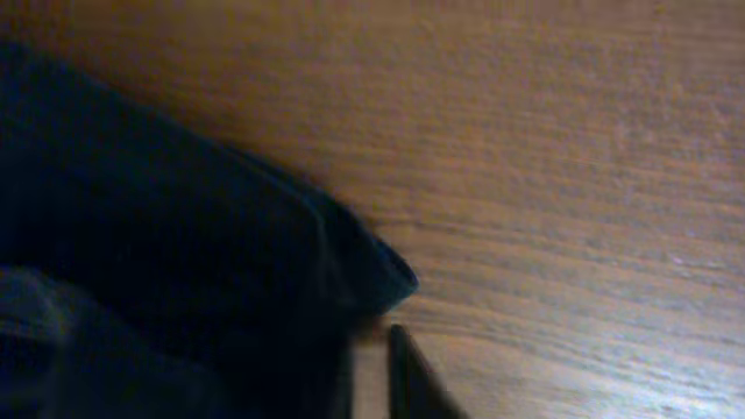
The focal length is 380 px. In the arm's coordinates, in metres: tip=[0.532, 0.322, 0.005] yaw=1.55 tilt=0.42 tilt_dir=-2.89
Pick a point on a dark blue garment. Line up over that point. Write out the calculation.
Dark blue garment: pixel (236, 271)
Where the gripper would land: (376, 322)
Gap right in the picture ≈ -0.039 m
Gap up in the picture ≈ 0.016 m
Picture right, in the arm's axes = (cos(yaw), sin(yaw)) = (cos(1.55), sin(1.55)) = (0.021, 1.000)
Picture up, in the arm's axes = (-sin(yaw), cos(yaw)) = (-1.000, 0.021)
Move = gap right × picture right + gap up × picture up = -0.039 × (0.021, 1.000) + 0.016 × (-1.000, 0.021) = (-0.017, -0.039) m
Goal = tip + move = (0.532, 0.322) + (-0.017, -0.039) = (0.515, 0.283) m
Length of the move = √((-0.017)² + (-0.039)²) = 0.043 m
Already lined up (within 0.02 m)? 0.043 ≥ 0.02, so no
